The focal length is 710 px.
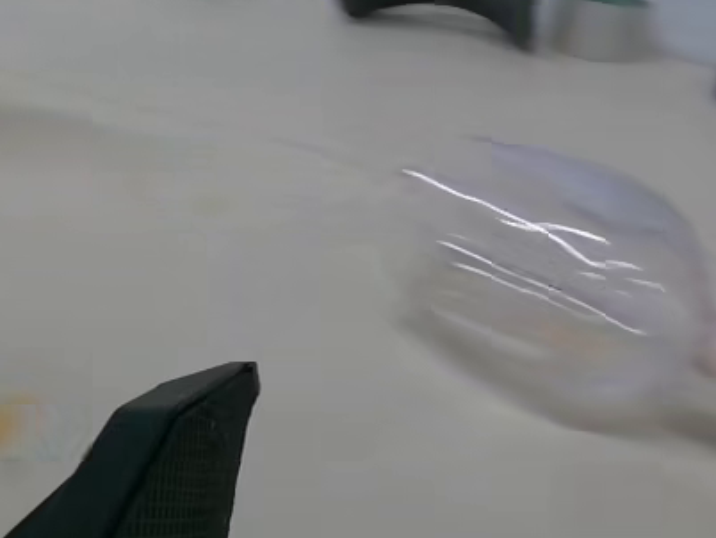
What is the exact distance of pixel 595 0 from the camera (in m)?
0.619

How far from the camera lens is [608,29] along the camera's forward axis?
59.5 centimetres

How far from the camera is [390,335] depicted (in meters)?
0.236

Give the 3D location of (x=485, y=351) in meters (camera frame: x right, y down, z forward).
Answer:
(0.042, 0.027, 0.229)

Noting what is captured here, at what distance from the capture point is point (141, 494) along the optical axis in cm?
6.5

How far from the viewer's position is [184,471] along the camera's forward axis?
0.075 meters

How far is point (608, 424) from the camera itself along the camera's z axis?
7.99 inches

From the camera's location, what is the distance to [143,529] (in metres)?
0.065

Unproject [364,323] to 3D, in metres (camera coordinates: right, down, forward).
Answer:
(0.002, 0.019, 0.241)

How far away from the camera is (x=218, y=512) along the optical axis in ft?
0.279

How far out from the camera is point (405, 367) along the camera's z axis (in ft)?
0.729

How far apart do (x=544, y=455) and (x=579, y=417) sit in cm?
2.1

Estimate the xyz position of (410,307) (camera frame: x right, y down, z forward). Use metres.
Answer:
(0.018, 0.014, 0.250)
